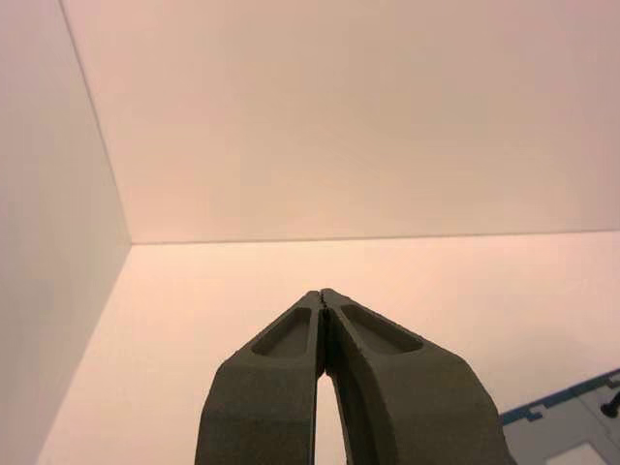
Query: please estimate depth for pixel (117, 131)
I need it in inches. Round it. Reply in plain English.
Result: Pixel (117, 131) is at a depth of 23 inches.
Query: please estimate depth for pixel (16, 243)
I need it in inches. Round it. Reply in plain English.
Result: Pixel (16, 243) is at a depth of 16 inches.
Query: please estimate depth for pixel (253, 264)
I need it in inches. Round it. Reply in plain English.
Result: Pixel (253, 264) is at a depth of 26 inches.
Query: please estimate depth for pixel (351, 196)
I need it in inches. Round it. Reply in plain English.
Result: Pixel (351, 196) is at a depth of 26 inches.
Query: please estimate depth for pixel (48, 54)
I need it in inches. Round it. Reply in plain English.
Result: Pixel (48, 54) is at a depth of 18 inches.
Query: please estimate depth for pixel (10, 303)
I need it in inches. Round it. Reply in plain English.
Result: Pixel (10, 303) is at a depth of 16 inches.
